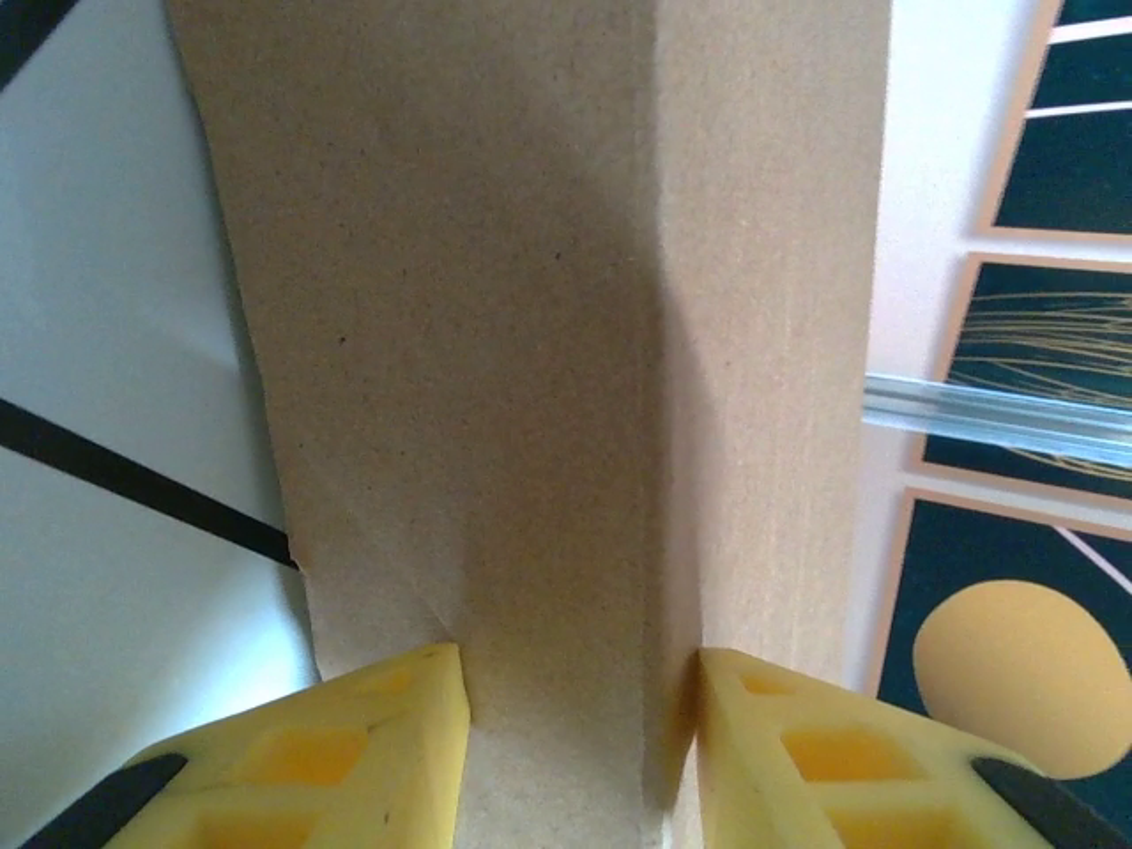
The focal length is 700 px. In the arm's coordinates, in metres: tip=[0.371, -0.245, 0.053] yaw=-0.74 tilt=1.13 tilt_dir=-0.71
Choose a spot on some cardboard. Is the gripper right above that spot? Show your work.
Cardboard: at (552, 243)
Spot straight below the gripper: (359, 608)
Gap right in the image ≈ -0.002 m
Gap up in the image ≈ 0.058 m
Image right, in the arm's axes = (cos(yaw), sin(yaw)) = (cos(-0.74), sin(-0.74)) = (0.738, -0.674)
Image up, in the arm's axes = (-sin(yaw), cos(yaw)) = (0.674, 0.738)
Move = gap right * image right + gap up * image up = -0.002 * (0.738, -0.674) + 0.058 * (0.674, 0.738) = (0.038, 0.044) m
Goal = tip + move = (0.371, -0.245) + (0.038, 0.044) = (0.409, -0.201) m
Distance to move = sqrt(0.038^2 + 0.044^2) = 0.058 m
Lined up (within 0.02 m)? 0.058 >= 0.02, so no
